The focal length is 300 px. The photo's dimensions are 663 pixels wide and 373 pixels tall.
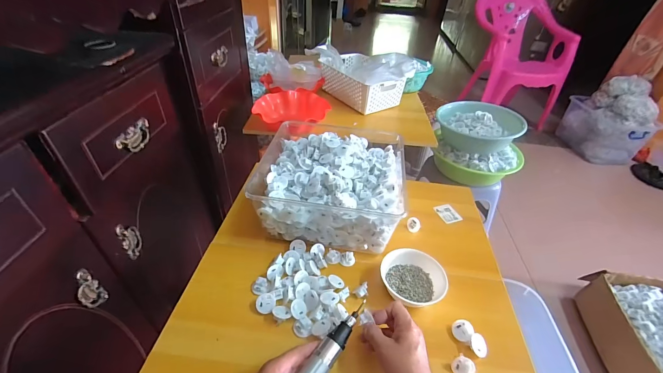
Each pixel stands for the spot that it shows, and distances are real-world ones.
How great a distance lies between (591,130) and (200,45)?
1.966m

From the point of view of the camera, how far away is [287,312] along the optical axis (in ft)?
1.689

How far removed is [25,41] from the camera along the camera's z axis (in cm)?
34.4

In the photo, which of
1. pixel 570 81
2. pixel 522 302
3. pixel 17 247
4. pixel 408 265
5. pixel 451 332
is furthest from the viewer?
pixel 570 81

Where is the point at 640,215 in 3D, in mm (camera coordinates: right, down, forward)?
(1501, 141, 1477)

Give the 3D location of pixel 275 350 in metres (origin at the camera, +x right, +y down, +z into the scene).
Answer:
(-0.090, 0.263, 0.488)

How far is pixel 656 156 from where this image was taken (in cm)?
160.2

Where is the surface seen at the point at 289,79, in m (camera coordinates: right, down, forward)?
(-0.141, -0.355, 1.010)

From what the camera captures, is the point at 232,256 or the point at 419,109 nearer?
the point at 232,256

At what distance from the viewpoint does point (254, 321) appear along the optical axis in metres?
0.518

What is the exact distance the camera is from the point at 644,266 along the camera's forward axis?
56.87 inches

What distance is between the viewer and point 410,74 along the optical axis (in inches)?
39.49

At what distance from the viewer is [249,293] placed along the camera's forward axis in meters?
0.557

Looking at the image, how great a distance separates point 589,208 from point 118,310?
1.957 meters

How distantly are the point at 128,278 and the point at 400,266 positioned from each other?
542 mm

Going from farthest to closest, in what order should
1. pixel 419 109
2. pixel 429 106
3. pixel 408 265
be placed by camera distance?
pixel 429 106 > pixel 419 109 > pixel 408 265

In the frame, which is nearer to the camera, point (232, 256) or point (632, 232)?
point (232, 256)

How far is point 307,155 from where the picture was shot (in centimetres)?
69.9

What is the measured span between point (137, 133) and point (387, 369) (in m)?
0.577

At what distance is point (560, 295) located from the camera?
3.611 feet

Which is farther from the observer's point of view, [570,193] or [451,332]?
[570,193]

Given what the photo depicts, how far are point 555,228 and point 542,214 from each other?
9.9 cm

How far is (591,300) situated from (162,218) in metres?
1.320
